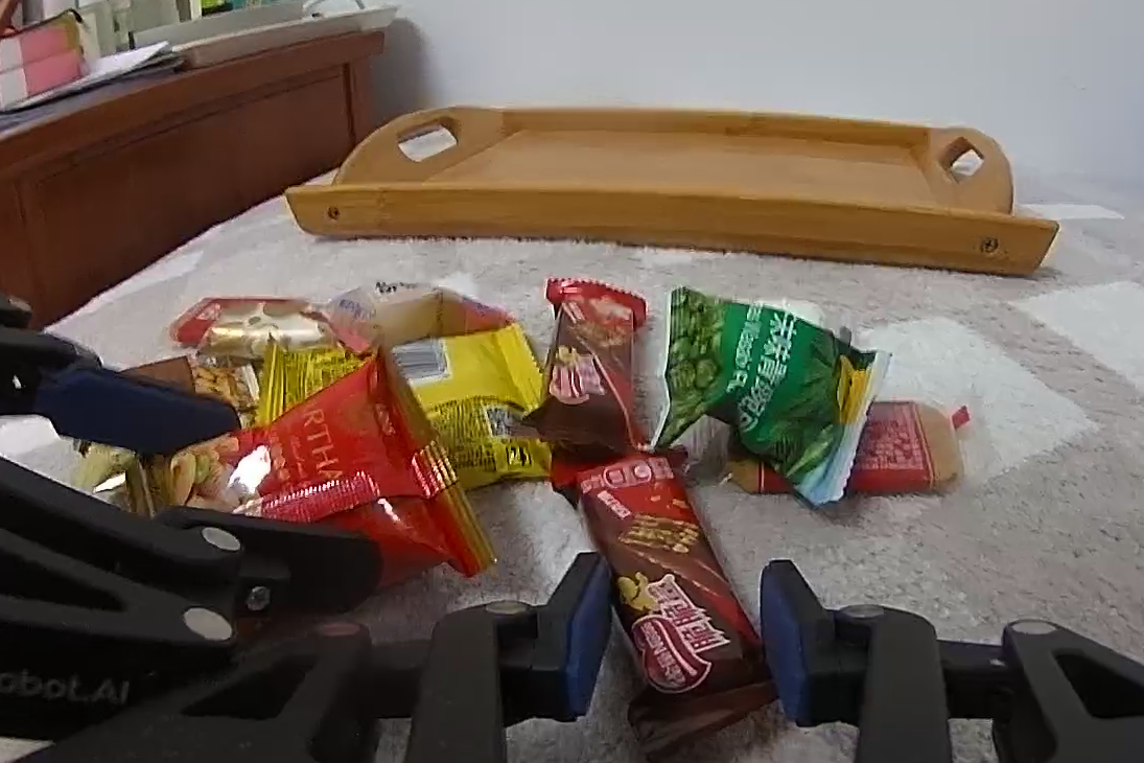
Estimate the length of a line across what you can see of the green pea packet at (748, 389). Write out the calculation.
Real size ~ 5.3 cm
Endpoints: (667, 360), (861, 429)
Apparent size = sqrt((861 - 667)**2 + (429 - 360)**2) = 206 px
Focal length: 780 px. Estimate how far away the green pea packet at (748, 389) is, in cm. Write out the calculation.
Distance from the camera = focal length * real size / apparent size = 780 * 5.3 / 206 = 20.1 cm
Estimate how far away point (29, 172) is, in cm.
34.7
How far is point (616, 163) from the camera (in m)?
0.48
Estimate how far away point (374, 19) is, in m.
0.68
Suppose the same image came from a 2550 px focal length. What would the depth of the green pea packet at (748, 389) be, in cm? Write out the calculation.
Distance from the camera = focal length * real size / apparent size = 2550 * 5.3 / 206 = 65.6 cm
